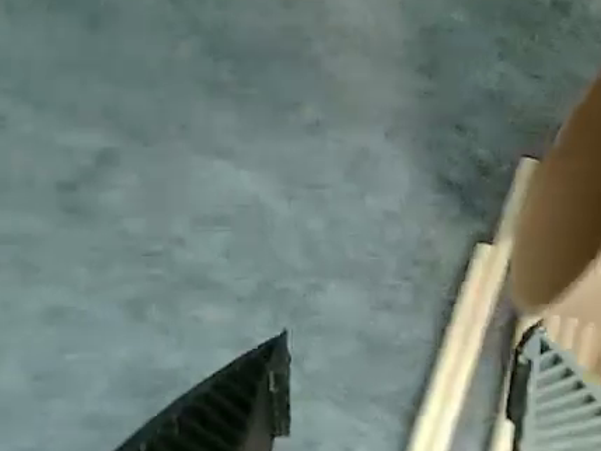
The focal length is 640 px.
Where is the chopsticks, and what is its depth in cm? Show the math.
Pixel: (437, 413)
Edges: (431, 371), (470, 384)
Size in pixels = √((470 − 431)² + (384 − 371)²) = 41 px
True size ≈ 1.2 cm
Depth = focal length × true size / size in pixels = 640 × 1.2 / 41 = 18.7 cm
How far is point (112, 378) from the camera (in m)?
0.197
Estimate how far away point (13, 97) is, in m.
0.186
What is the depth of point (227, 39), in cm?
18.4
